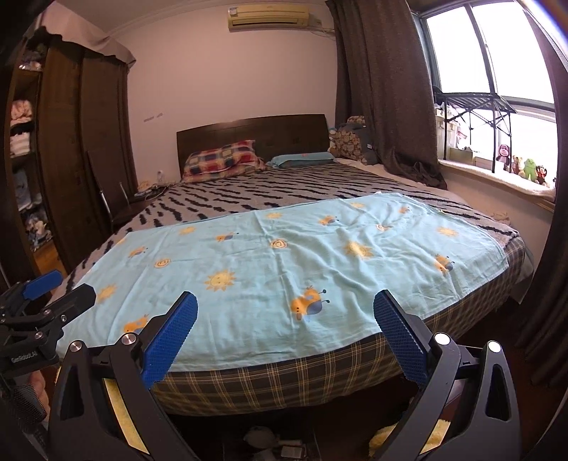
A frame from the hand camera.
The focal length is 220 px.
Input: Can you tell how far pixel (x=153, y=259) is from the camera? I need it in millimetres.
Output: 505 millimetres
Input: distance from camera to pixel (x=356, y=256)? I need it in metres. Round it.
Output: 0.40 metres
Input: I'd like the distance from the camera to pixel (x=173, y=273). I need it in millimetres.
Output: 434 millimetres
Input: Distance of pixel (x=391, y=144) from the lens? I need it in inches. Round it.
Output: 52 inches
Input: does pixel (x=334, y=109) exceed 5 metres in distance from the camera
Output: no
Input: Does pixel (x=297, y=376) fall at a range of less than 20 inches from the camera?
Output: yes
